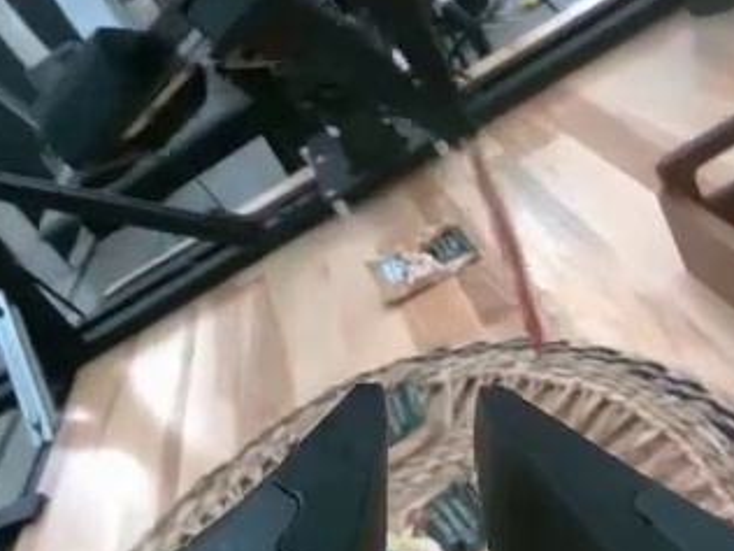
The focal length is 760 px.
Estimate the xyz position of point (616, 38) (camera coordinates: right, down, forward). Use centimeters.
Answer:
(22.7, -21.5, 68.9)

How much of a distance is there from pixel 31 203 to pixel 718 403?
0.582 meters

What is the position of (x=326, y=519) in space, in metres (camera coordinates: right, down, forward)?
(-0.004, 0.022, 0.067)

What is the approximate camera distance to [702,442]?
30.5cm

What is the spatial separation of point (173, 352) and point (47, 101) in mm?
460

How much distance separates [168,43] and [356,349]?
12.39 inches

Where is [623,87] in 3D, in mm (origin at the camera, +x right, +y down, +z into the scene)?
(208, -152, 614)

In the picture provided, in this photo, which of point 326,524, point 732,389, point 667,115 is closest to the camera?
point 326,524

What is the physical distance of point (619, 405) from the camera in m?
0.344

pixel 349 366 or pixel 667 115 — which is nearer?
pixel 349 366

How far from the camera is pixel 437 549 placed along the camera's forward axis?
1.065 feet

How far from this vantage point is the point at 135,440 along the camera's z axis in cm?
56.4

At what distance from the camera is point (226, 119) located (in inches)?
42.36

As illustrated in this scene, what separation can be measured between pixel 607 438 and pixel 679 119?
0.936 ft

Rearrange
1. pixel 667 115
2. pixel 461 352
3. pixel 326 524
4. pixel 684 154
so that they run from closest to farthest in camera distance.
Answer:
pixel 326 524 < pixel 684 154 < pixel 461 352 < pixel 667 115

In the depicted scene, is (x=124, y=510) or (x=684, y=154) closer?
(x=684, y=154)

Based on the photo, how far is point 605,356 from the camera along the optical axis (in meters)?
0.372

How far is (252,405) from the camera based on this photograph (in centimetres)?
51.7

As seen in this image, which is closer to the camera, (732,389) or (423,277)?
(732,389)

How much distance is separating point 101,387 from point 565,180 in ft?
1.449

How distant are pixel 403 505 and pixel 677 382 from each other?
13.8 centimetres

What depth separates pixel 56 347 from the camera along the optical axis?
2.393 ft

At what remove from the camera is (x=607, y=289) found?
420mm
